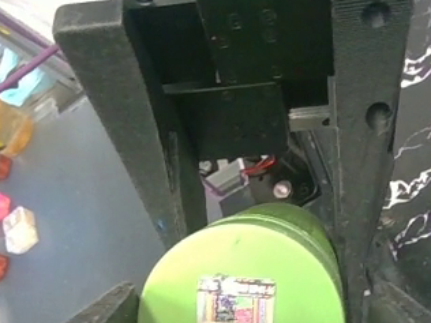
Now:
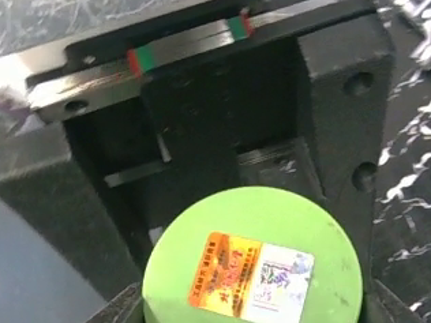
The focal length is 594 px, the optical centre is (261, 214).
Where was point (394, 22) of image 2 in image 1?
out of view
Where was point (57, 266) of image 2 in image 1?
[110, 227]
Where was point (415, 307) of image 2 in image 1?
out of view
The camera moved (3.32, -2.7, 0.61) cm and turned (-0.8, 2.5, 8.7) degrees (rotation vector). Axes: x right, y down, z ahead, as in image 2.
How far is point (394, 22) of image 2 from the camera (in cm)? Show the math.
Match in image 1: out of view, so can't triangulate
Depth ≈ 55.5 cm
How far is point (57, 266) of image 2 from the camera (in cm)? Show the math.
Match in image 1: (110, 227)
Lens distortion: small
Corrected for the turn = (110, 227) rotated by (0.8, -2.5, -8.7) degrees = (85, 244)
Shift in x = 85 − 57 = 28 px
Pixels from centre = 85 − 261 = -176 px
Depth = (focal length × move right − pixels from centre × move ahead) ÷ shift = (594 × 3.32 − (-176) × 0.61) ÷ 28 = (1972.08 − (-107.36)) ÷ 28 = 2079.44 ÷ 28 = 74.3 cm
